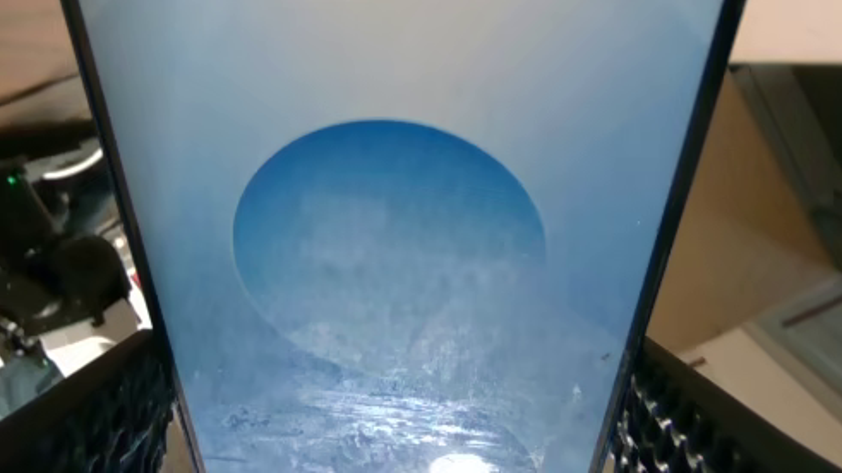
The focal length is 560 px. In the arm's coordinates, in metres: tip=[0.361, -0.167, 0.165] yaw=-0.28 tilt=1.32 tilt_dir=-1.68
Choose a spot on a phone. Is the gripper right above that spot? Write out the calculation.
Phone: pixel (403, 50)
Spot straight below the gripper: (393, 362)
Gap right in the picture ≈ 0.029 m
Gap up in the picture ≈ 0.022 m
Picture right, in the arm's axes = (cos(yaw), sin(yaw)) = (cos(-0.28), sin(-0.28)) = (0.961, -0.276)
Picture up, in the arm's axes = (-sin(yaw), cos(yaw)) = (0.276, 0.961)
Move = gap right × picture right + gap up × picture up = 0.029 × (0.961, -0.276) + 0.022 × (0.276, 0.961) = (0.034, 0.013) m
Target = tip + move = (0.361, -0.167) + (0.034, 0.013) = (0.395, -0.154) m
Length of the move = √(0.034² + 0.013²) = 0.036 m
Lined up (within 0.02 m)? 0.036 ≥ 0.02, so no
